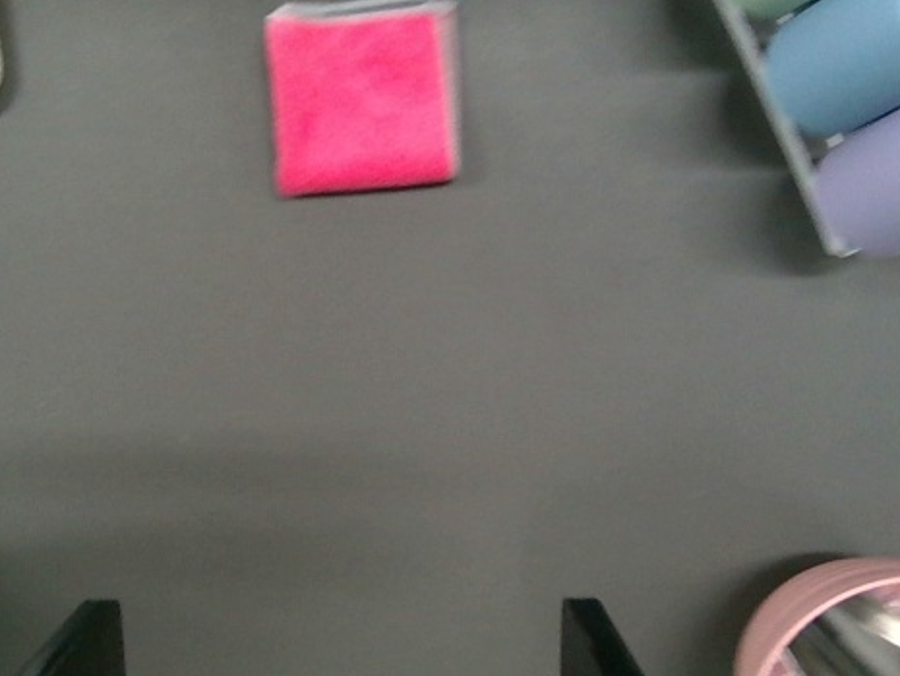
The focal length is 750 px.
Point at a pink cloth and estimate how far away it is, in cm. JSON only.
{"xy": [360, 72], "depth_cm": 48.9}
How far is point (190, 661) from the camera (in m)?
0.595
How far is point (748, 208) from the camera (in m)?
0.509
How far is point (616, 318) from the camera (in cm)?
52.8
